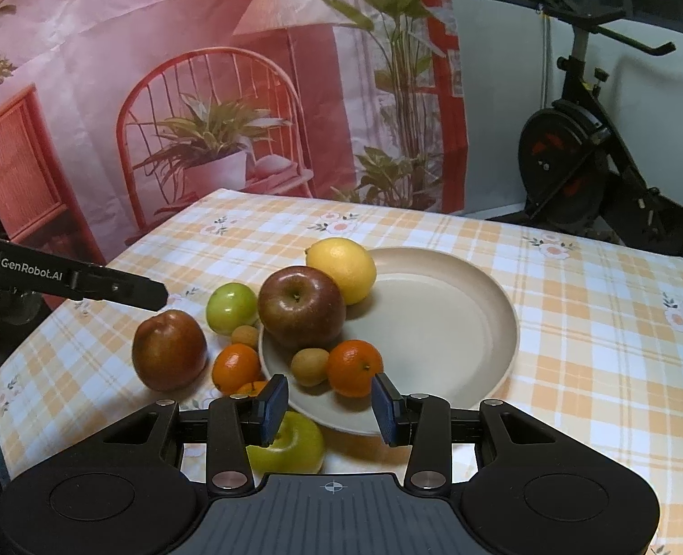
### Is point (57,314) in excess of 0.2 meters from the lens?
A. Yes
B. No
A.

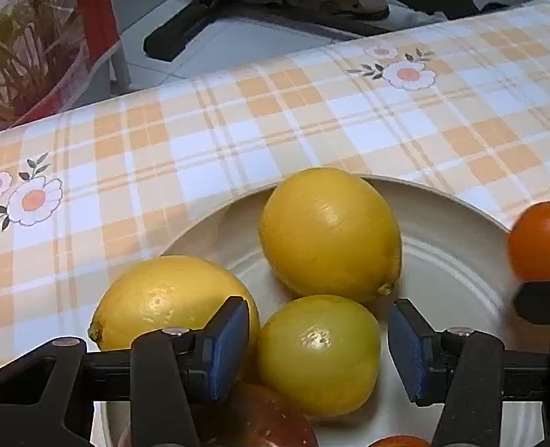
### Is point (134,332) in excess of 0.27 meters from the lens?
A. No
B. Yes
A.

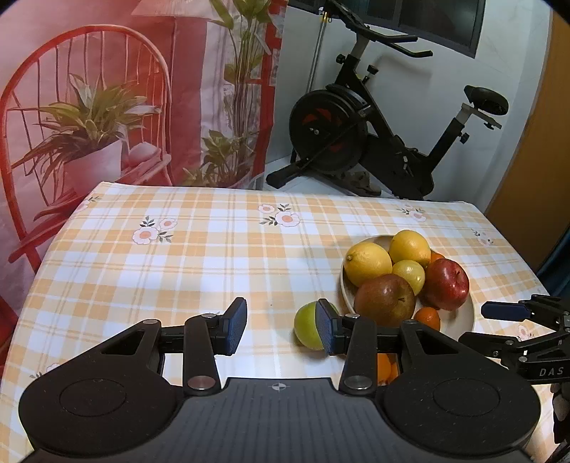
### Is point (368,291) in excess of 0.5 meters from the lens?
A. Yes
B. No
B.

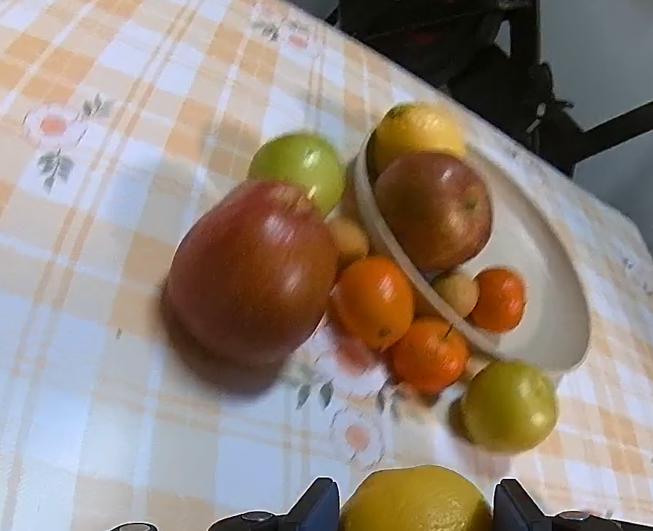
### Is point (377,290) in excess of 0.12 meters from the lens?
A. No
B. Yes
B.

